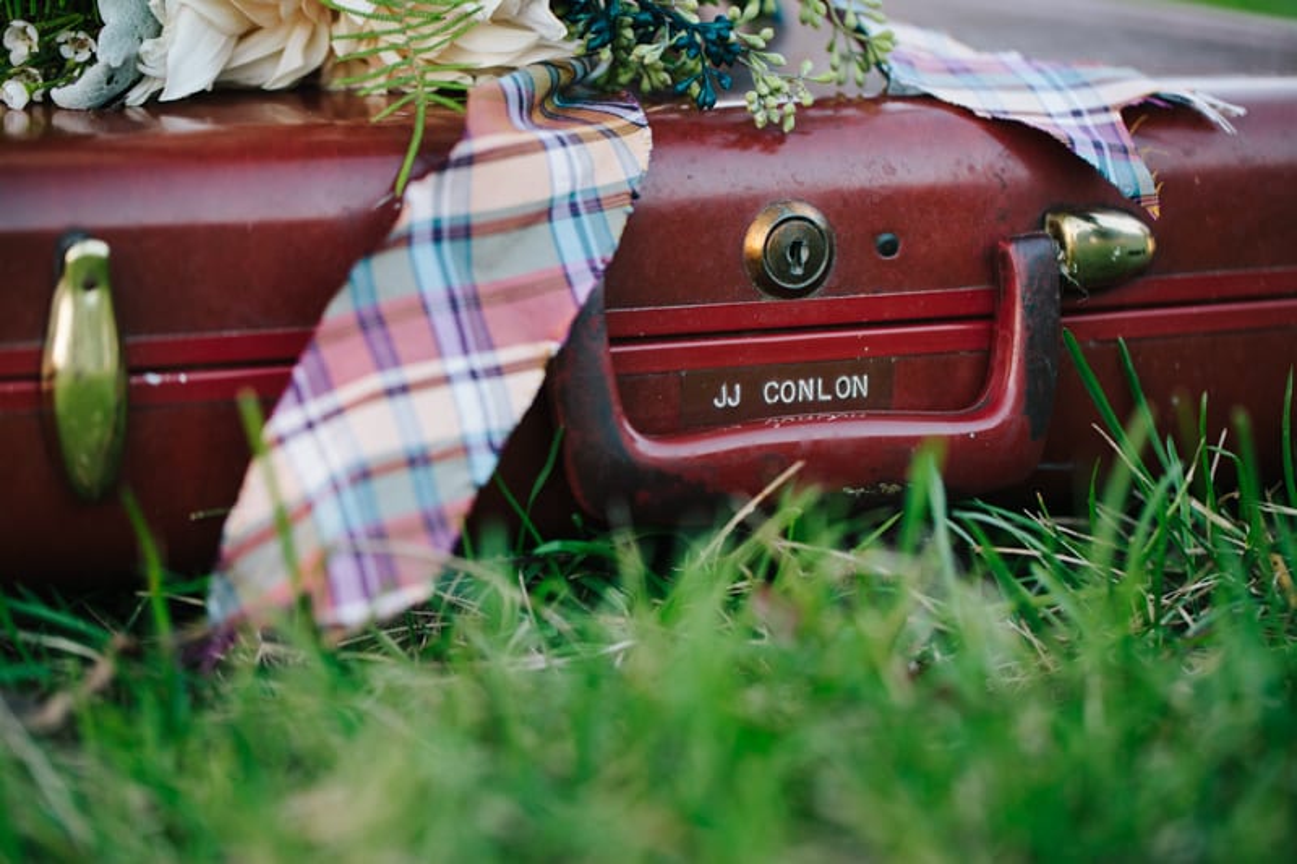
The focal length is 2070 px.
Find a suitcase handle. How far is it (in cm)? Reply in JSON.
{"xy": [822, 443], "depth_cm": 50.9}
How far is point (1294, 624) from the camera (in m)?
0.497
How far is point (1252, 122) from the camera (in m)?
0.548
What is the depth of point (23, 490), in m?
0.484
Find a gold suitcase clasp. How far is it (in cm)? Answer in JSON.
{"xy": [86, 370], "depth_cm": 47.1}
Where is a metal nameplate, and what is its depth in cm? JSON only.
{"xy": [783, 391], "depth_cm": 52.4}
